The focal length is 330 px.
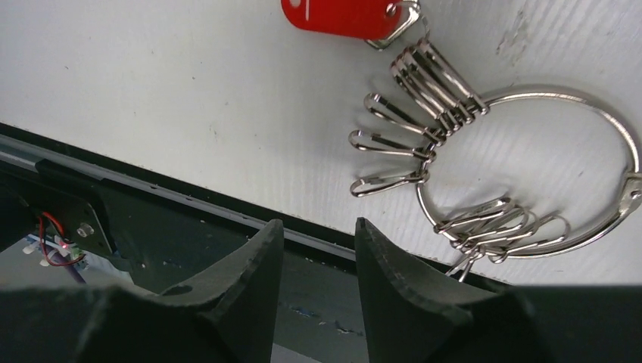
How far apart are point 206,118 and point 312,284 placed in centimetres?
13.5

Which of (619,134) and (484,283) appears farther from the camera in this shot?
(484,283)

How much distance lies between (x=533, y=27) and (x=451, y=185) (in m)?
0.070

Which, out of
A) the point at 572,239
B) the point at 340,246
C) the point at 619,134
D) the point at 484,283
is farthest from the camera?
the point at 340,246

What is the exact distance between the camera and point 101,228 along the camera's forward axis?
0.286 meters

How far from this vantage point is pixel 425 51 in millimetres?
124

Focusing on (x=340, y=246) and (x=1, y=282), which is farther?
(x=1, y=282)

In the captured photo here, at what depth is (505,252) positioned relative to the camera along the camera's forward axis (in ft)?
0.527

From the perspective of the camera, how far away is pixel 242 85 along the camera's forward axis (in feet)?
0.531

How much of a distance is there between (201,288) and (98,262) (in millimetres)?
349

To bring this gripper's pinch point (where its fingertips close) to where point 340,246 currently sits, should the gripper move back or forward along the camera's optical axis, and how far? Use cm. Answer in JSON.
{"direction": "forward", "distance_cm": 5.9}

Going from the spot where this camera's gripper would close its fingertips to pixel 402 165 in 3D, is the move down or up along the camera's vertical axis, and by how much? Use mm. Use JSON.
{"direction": "up", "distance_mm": 27}

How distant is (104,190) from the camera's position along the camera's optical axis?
0.262 m

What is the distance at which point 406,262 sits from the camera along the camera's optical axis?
91mm

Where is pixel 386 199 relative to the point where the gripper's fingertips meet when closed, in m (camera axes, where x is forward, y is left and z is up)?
(0.021, -0.035, 0.010)

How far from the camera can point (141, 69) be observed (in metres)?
0.178

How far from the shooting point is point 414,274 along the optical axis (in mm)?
83

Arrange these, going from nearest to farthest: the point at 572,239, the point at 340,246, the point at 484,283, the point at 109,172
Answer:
the point at 572,239
the point at 484,283
the point at 340,246
the point at 109,172

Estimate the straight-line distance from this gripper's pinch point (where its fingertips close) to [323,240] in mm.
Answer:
63

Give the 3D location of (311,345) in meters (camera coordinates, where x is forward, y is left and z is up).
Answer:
(0.280, 0.009, -0.138)

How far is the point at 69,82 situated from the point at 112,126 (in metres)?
0.035

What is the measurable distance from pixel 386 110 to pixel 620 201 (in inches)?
4.00

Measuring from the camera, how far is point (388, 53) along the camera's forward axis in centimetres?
13.1

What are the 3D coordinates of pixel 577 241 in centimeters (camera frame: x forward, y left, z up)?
(14.7, -11.6, -2.6)

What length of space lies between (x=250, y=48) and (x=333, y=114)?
4.9cm

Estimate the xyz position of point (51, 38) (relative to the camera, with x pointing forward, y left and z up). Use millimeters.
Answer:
(187, 156, 85)

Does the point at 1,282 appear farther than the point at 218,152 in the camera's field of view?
Yes
